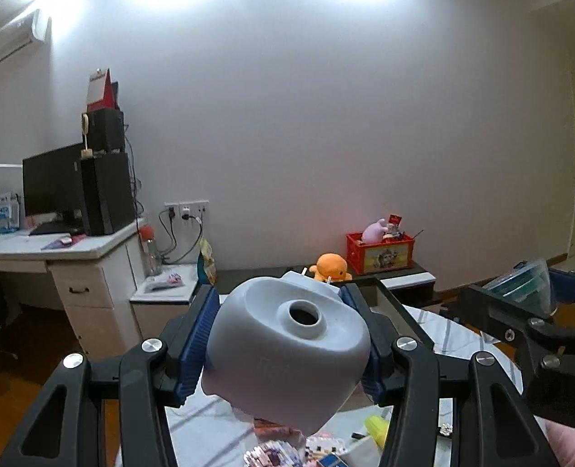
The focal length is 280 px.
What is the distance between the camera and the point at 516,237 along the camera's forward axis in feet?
5.618

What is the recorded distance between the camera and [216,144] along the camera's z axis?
4.339ft

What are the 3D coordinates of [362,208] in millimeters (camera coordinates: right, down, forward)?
(411, -135, 1495)

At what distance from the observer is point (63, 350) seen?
119.5 cm

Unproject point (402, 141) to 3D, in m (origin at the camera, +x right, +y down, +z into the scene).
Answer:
(0.655, -0.508, 1.423)

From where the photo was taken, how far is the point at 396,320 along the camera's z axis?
0.434 meters

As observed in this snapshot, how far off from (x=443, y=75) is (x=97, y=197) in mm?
2011

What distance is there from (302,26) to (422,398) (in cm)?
161.2

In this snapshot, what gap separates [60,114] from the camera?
45.24 inches

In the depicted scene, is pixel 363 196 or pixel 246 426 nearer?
pixel 246 426

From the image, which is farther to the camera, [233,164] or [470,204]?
[470,204]

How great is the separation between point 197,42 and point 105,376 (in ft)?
5.134

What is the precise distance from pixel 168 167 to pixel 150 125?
25.1 centimetres

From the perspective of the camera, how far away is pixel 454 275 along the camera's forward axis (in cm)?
170.4

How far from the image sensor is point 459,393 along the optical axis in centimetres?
6.4

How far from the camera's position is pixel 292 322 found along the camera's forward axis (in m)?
0.075

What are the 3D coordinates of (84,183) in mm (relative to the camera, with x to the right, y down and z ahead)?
(-884, -207, 973)

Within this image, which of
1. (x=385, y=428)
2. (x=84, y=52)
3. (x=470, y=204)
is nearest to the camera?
(x=385, y=428)

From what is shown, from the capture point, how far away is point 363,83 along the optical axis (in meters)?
1.315

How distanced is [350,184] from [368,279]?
1.002 meters

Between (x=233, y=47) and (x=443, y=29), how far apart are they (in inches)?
53.47

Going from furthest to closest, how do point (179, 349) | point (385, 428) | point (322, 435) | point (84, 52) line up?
1. point (84, 52)
2. point (322, 435)
3. point (385, 428)
4. point (179, 349)

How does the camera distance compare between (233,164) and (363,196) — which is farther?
(363,196)
